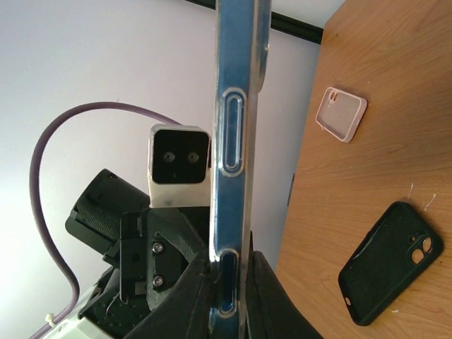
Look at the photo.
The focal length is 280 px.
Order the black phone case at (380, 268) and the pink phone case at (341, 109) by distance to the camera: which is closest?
The black phone case
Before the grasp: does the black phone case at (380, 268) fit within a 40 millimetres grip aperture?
No
